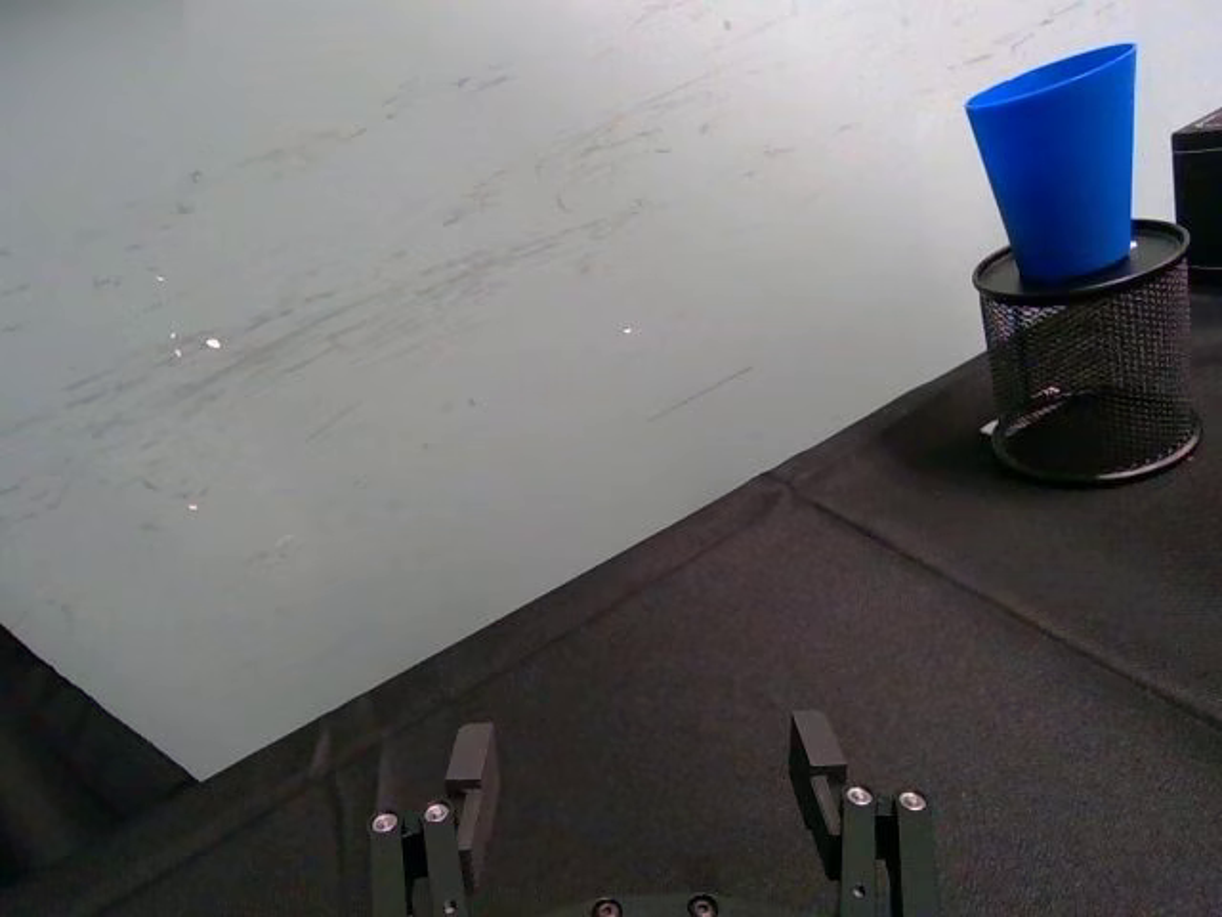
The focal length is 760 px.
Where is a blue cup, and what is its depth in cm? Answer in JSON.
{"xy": [1054, 125], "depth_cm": 29.4}
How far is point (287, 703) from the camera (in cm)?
70.6
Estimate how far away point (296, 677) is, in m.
0.70
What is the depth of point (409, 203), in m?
0.61
